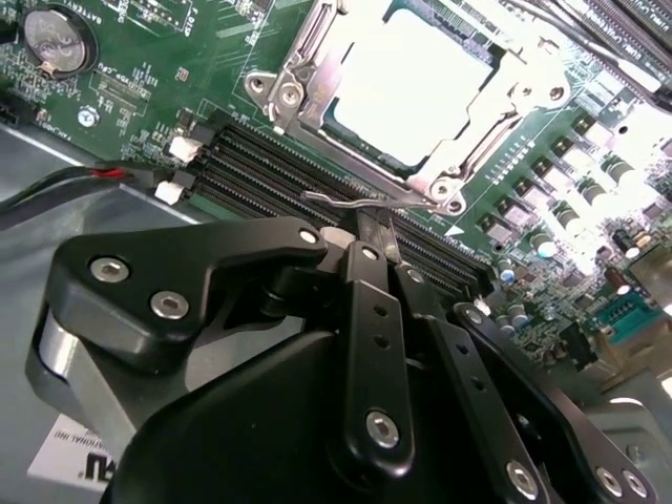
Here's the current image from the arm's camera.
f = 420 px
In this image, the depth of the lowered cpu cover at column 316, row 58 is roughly 0.14 m.
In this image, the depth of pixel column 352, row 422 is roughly 0.06 m.
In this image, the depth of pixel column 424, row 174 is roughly 0.16 m.
